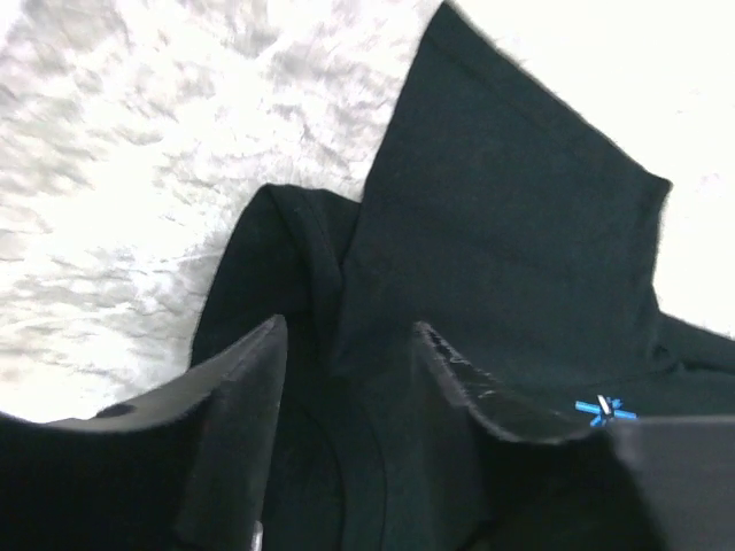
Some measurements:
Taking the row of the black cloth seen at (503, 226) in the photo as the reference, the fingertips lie below it.
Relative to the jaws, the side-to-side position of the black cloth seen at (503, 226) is 8 centimetres to the right.
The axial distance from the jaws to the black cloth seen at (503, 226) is 10 centimetres.
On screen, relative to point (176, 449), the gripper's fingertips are higher.
